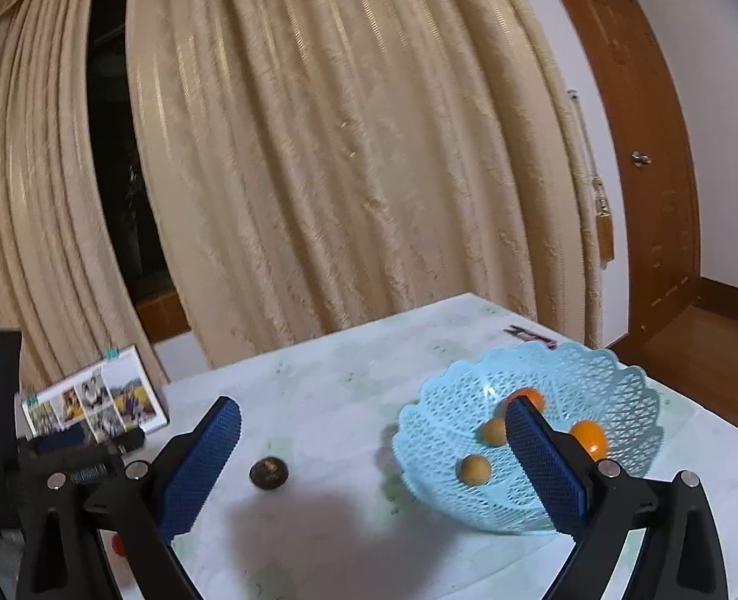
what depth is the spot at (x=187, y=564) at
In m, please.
0.190 m

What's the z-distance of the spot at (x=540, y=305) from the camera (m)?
0.923 m

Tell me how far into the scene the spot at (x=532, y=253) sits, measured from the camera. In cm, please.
89.1 cm

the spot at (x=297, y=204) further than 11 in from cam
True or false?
true

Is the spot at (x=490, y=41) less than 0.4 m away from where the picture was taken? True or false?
false

